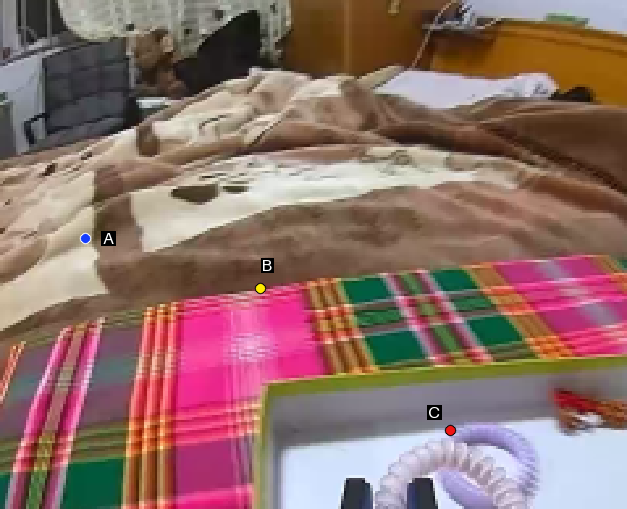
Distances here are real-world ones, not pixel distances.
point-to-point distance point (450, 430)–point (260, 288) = 0.318 metres.
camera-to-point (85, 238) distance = 0.656 metres.
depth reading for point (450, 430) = 0.239 metres.
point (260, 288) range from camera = 0.522 metres.
